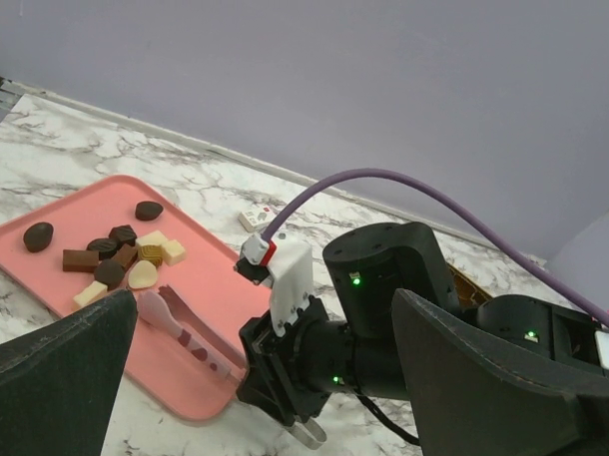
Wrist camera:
Q: Which way across the photo must the pink tray seen at <222, 296> be dragged so that it reaches the brown chocolate seen at <110, 273>? Answer right or left. Answer in JSON.
A: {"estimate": "left"}
Q: Would the gripper's fingertips be past the brown chocolate seen at <110, 273> after a 80 mm push forward? Answer in JSON.
A: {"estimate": false}
